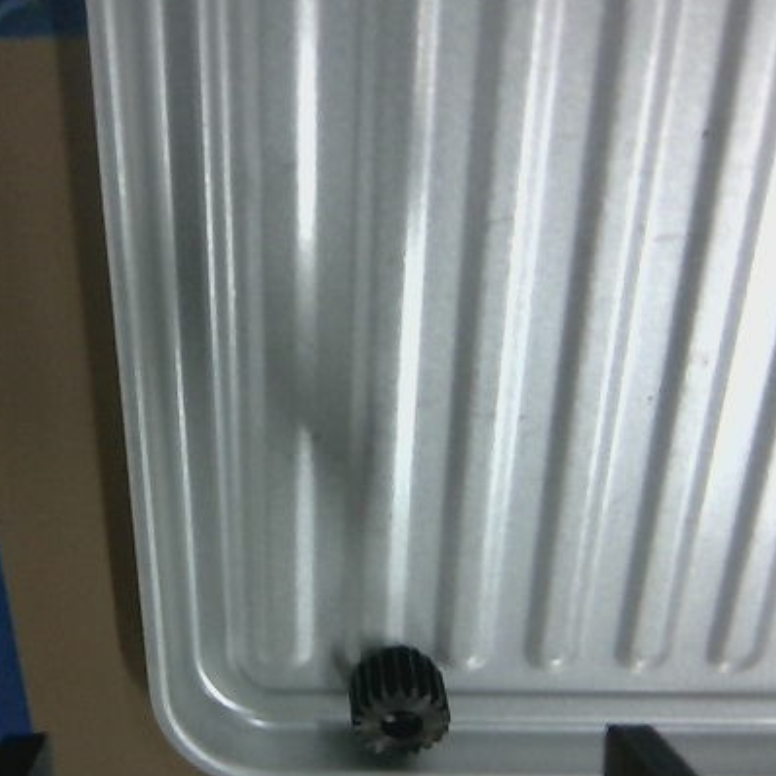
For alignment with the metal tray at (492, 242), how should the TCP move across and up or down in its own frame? right 1.3 inches, up 3.5 inches
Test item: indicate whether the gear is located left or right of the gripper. right
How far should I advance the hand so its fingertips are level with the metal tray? 0.7 inches
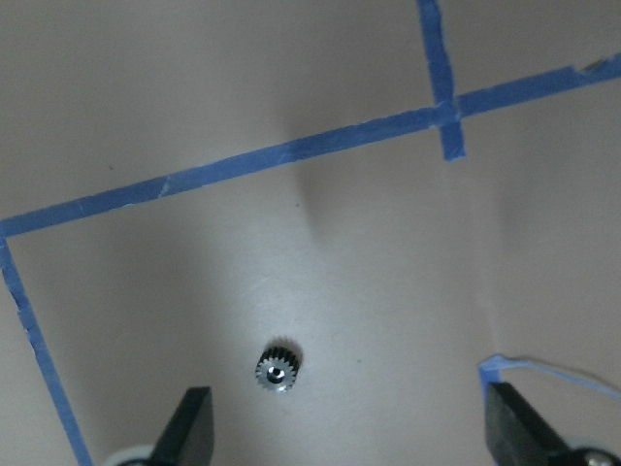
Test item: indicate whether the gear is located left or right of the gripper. left
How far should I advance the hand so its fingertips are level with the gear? 3.0 inches
